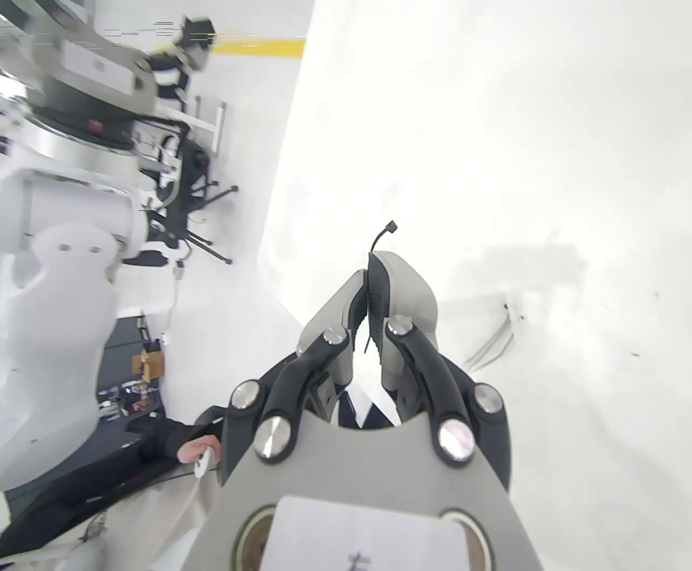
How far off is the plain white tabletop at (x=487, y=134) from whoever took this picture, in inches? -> about 9.4 in
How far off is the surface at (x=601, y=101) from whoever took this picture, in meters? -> about 0.188 m
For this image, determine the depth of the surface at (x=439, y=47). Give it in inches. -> about 10.6 in
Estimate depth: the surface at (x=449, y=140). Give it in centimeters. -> about 26.2 cm
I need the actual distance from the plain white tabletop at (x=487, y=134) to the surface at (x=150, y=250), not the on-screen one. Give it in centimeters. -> about 256.5 cm
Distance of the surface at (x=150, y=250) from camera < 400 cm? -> yes
